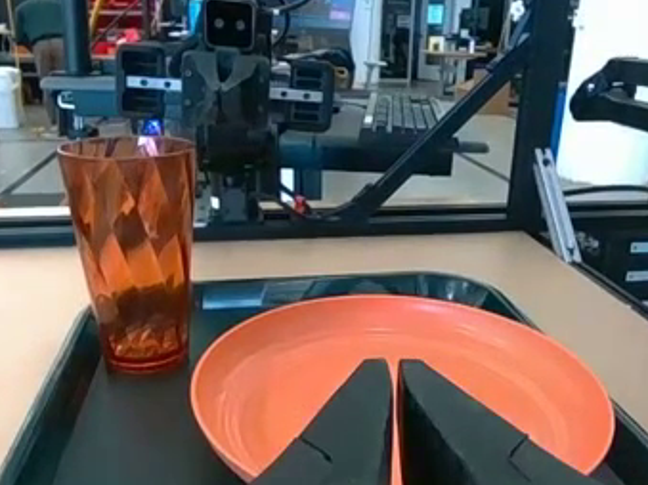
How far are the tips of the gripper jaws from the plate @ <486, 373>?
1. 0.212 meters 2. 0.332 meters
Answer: 2
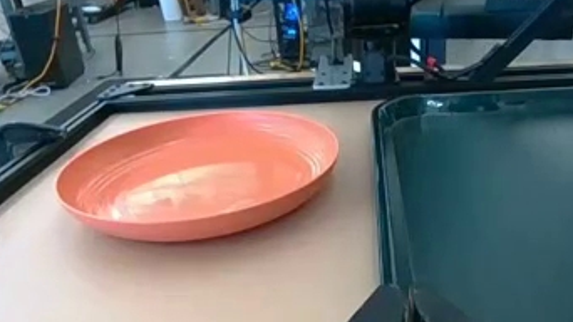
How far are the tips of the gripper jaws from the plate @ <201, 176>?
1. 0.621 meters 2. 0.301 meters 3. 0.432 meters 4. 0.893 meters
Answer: 3
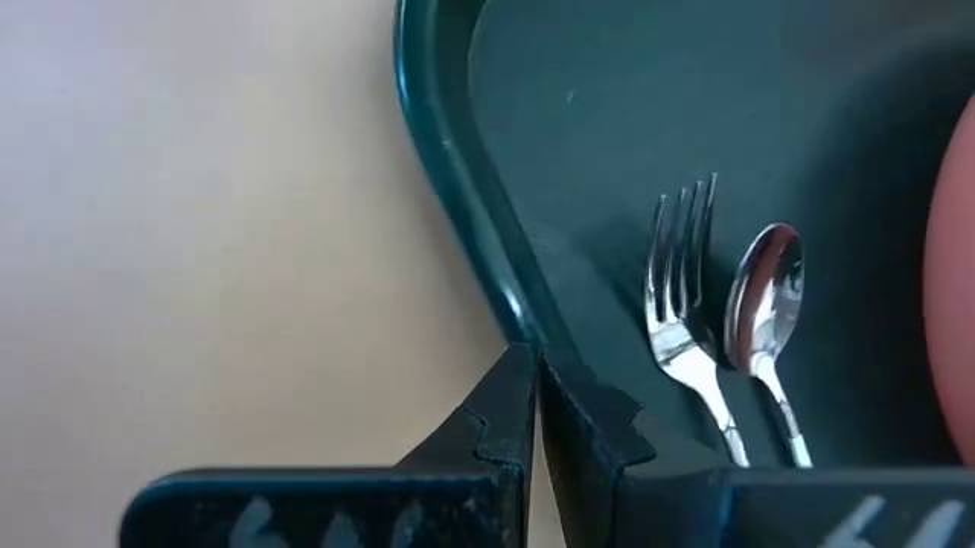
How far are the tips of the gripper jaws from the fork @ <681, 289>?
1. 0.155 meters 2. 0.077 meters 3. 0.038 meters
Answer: 2
